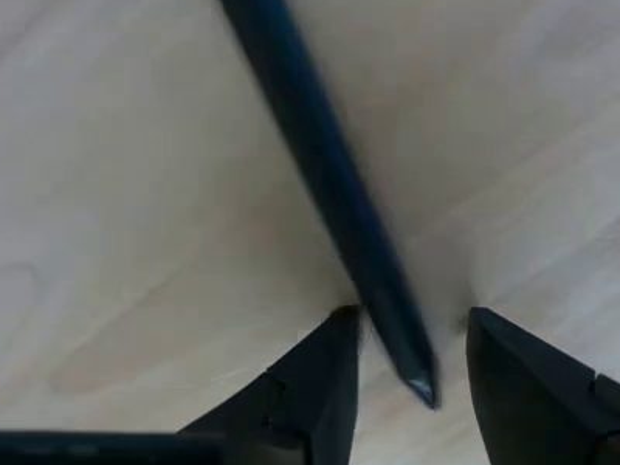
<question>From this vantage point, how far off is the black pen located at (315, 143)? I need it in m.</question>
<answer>approx. 0.089 metres</answer>
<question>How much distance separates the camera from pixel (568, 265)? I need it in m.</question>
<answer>approx. 0.103 metres</answer>
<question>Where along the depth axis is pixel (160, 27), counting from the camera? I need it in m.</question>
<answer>approx. 0.084 metres</answer>
